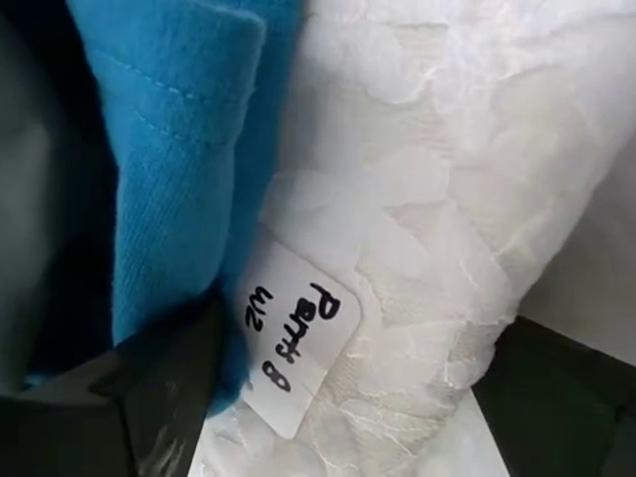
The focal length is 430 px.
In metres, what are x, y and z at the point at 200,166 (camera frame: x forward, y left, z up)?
(0.080, 0.022, 0.014)

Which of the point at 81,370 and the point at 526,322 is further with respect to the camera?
the point at 526,322

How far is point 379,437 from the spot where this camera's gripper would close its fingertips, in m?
0.030

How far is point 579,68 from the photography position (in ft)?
0.214

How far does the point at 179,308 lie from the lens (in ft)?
0.299

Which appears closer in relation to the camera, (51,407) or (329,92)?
(51,407)

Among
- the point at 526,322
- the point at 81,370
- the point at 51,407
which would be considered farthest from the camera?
the point at 526,322

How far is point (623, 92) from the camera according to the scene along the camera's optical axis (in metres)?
0.066

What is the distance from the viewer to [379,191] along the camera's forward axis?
8.2cm

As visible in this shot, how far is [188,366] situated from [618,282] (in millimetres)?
85

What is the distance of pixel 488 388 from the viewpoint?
9.3 cm

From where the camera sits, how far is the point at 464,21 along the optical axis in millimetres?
70

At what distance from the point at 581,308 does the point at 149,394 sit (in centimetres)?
8.6

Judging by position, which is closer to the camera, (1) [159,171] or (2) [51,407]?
(2) [51,407]

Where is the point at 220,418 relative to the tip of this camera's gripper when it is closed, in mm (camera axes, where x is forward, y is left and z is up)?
(2, 31, -28)

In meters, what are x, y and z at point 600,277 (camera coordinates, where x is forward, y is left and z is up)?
(0.088, -0.057, -0.008)

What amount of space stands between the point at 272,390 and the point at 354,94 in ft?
0.228

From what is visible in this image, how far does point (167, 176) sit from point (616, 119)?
0.075 m

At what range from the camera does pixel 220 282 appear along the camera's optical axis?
0.100 metres

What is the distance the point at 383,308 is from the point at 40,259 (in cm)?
9.2

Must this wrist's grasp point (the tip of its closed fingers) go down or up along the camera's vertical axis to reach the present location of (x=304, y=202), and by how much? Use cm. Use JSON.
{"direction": "up", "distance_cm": 2.7}

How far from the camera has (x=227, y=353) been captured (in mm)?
106

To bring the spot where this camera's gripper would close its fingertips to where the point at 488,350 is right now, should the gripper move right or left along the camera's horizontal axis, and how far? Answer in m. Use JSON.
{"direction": "right", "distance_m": 0.027}

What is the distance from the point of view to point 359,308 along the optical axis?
8.7 centimetres

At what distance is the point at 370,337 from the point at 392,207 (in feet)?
0.088

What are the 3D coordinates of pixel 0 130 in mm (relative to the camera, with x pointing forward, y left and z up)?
(105, 81, 28)

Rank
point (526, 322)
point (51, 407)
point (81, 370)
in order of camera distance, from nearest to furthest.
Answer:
point (51, 407) → point (81, 370) → point (526, 322)
